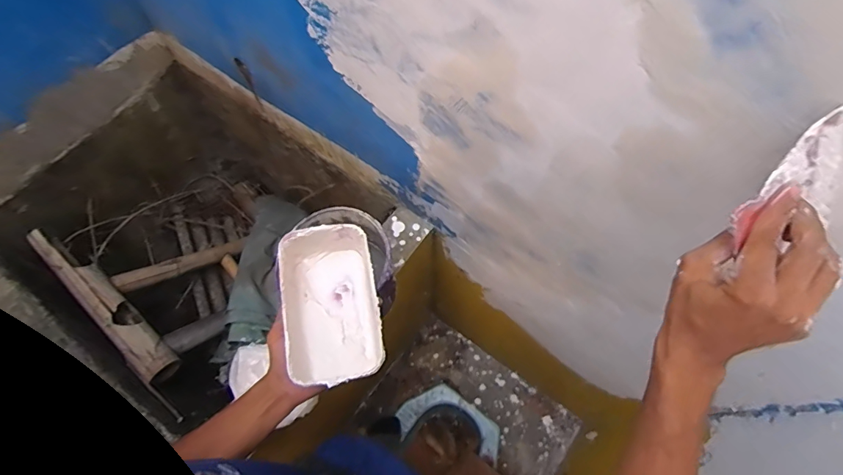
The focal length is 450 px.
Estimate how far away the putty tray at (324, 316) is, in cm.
56.3
